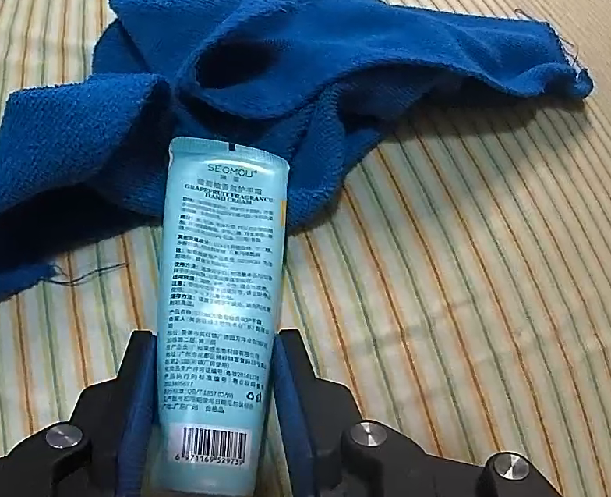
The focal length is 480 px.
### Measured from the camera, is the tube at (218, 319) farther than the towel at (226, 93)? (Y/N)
N

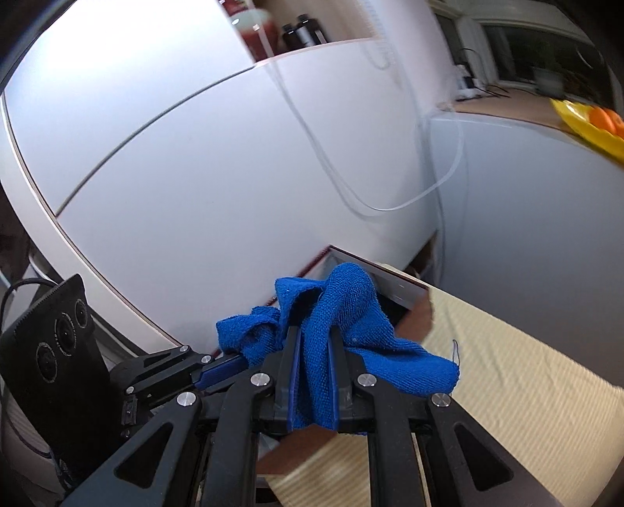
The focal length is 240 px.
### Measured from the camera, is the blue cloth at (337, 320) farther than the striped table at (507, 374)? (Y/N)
N

